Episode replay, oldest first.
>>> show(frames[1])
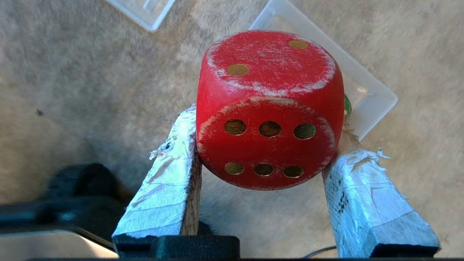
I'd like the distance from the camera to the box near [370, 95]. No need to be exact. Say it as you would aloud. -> forty-seven centimetres
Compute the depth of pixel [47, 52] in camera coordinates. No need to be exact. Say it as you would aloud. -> forty-nine centimetres
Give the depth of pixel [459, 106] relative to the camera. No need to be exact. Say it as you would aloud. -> forty-nine centimetres
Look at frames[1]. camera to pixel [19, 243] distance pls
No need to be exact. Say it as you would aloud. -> thirty-two centimetres
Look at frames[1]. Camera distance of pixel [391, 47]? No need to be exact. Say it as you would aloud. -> forty-six centimetres
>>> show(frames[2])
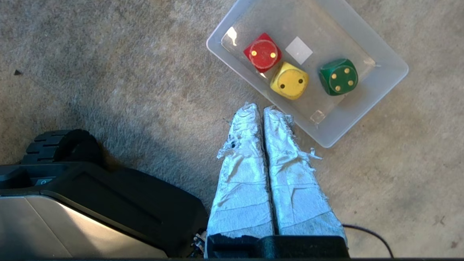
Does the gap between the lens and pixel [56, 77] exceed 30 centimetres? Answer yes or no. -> yes
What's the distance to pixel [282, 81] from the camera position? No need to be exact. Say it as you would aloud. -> forty-one centimetres
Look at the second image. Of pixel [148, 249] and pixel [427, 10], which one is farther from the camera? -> pixel [427, 10]
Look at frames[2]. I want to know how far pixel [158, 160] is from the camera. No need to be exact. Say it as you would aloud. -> fifty-three centimetres
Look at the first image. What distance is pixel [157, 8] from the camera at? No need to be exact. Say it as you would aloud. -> forty-five centimetres
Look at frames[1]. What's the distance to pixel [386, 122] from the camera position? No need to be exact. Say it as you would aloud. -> fifty centimetres
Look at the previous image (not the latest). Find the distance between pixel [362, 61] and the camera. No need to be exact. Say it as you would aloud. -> forty-seven centimetres
